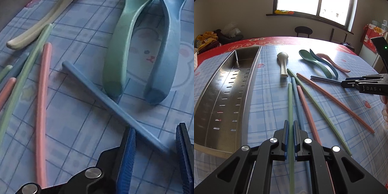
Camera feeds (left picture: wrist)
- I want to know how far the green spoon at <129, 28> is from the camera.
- I'd estimate 14.8 cm.
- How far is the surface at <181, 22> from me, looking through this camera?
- The surface at <181, 22> sits about 16.3 cm away.
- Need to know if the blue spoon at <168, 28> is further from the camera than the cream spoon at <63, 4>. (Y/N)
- N
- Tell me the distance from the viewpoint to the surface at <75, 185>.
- It's roughly 7.8 cm from the lens.
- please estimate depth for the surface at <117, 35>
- 14.8 cm.
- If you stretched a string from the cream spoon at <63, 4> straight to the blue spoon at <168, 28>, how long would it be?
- Estimated: 12.7 cm.
